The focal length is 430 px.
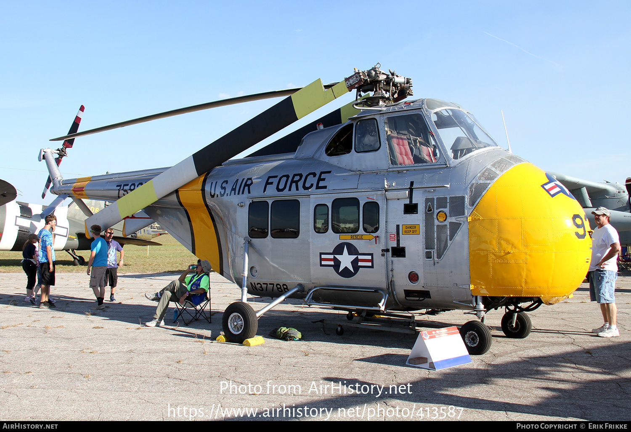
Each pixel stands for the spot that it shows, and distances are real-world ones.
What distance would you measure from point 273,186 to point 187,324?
11.7 ft

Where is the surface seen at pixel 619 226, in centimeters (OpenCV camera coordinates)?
(1034, 37, 1471)

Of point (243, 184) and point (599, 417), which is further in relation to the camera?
point (243, 184)

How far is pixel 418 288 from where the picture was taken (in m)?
6.52

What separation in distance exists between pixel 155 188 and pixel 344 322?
4.73 m

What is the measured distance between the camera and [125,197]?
9375 millimetres

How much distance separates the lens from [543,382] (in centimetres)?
516

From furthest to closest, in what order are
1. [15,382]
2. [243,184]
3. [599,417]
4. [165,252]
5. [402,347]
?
[165,252], [243,184], [402,347], [15,382], [599,417]

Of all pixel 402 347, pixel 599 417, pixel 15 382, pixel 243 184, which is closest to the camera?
pixel 599 417

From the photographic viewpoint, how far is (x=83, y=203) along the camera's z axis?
11.5 metres

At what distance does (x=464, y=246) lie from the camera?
616 centimetres

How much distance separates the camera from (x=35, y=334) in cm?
786

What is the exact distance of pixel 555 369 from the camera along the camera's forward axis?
570 centimetres

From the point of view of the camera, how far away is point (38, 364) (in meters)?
6.00

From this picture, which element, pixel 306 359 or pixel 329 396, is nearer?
pixel 329 396

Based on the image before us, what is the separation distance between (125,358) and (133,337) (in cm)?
143

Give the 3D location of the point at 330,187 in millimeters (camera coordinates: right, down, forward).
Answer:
(243, -476, 7242)

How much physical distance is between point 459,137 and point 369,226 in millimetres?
1986

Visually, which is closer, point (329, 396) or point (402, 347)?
point (329, 396)

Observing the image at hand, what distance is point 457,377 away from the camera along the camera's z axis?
17.4ft

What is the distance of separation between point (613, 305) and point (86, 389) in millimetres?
8153

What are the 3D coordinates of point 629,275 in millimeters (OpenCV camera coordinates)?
(14048, 2641, 19312)

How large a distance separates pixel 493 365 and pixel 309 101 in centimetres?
493
